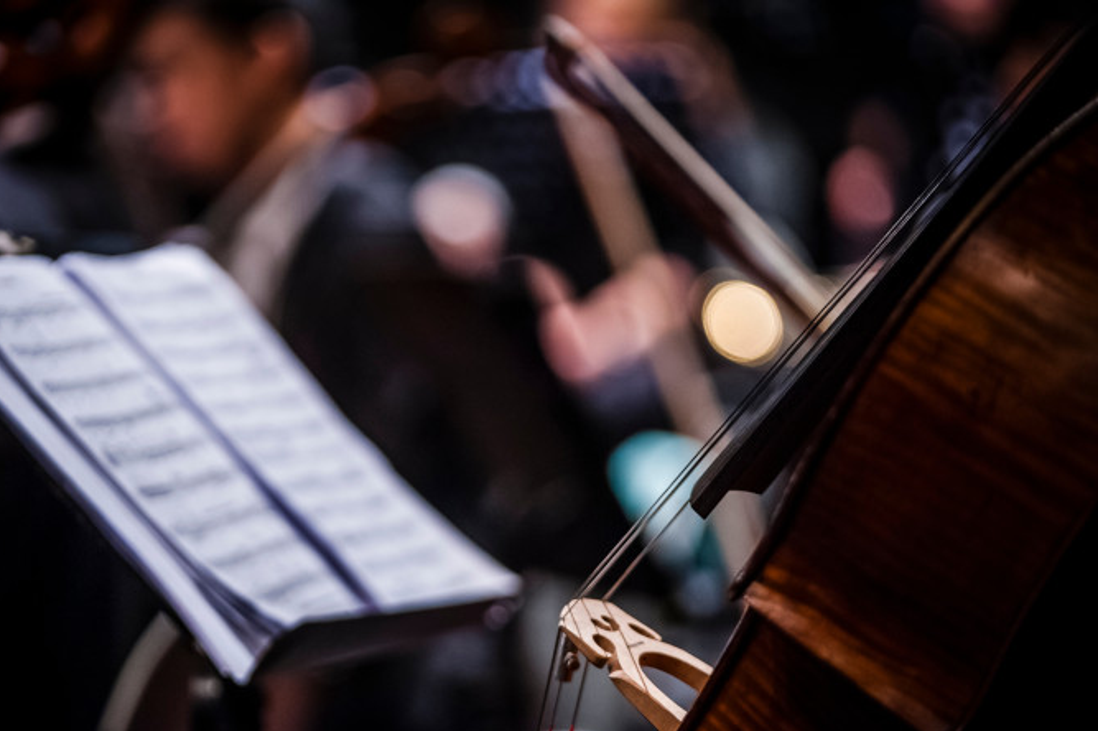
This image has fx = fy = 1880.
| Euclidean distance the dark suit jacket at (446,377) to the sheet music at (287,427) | 0.55 metres |
